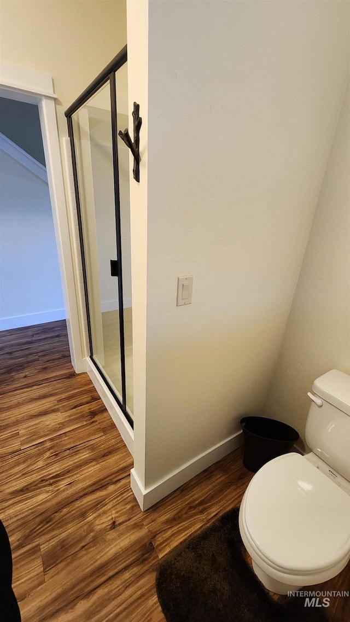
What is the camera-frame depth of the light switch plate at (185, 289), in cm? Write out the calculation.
Edges: (185, 276), (184, 305)
True span across the view ≈ 11.0 cm
Apparent span = √((185 - 184)² + (305 - 276)²) = 29 px
Focal length ≈ 250 px
Depth = focal length · true span / apparent span = 250 · 11.0 / 29 = 94.8 cm
